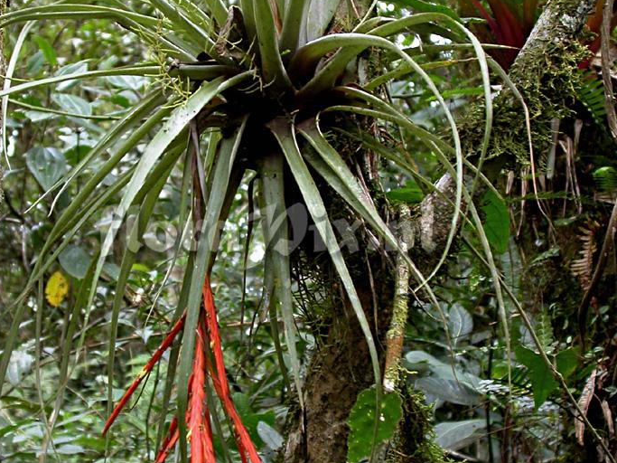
I'd like the distance from the camera to point (372, 245).
1) 5.3 feet 2) 52.7 feet 3) 11.4 feet 4) 24.6 feet
=> 1)
Quick one: depth of the broad green leaf at (323, 228)?
1) 7.4 feet 2) 4.7 feet 3) 3.0 feet
=> 2)
Point (307, 142) is how far from the camera?
1) 3.0 feet 2) 5.2 feet
=> 2)
Quick check: how far is the broad green leaf at (323, 228) from point (307, 142)?
1) 0.3 feet 2) 1.1 feet 3) 0.6 feet 4) 2.1 feet
=> 3)
Guess how far point (271, 98) is from the lens.
1) 2.9 feet 2) 5.2 feet
=> 2)
How far is point (372, 245) from point (305, 139)?
1) 1.1 feet 2) 0.6 feet
=> 2)
Tell me how far into the scene point (305, 139) sits, measured from the camera.
1) 5.2 feet 2) 3.5 feet
=> 1)
